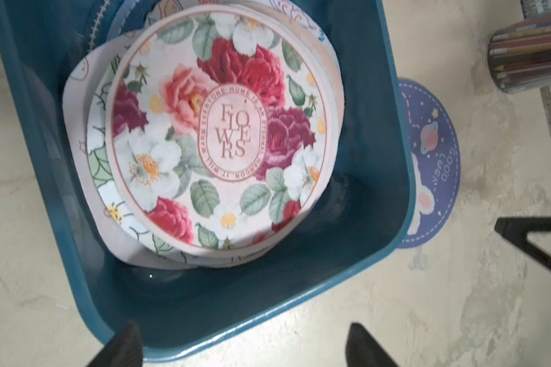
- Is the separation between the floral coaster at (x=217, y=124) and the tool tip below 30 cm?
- yes
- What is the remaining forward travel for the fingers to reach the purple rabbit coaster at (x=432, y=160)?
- ~23.8 cm
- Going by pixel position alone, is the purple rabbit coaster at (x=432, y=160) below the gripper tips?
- no
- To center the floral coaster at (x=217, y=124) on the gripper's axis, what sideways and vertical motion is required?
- left by 3.0 cm, up by 2.3 cm
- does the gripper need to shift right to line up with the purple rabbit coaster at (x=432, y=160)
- yes
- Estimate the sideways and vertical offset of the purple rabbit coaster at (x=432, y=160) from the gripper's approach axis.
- right by 19.7 cm, down by 4.5 cm
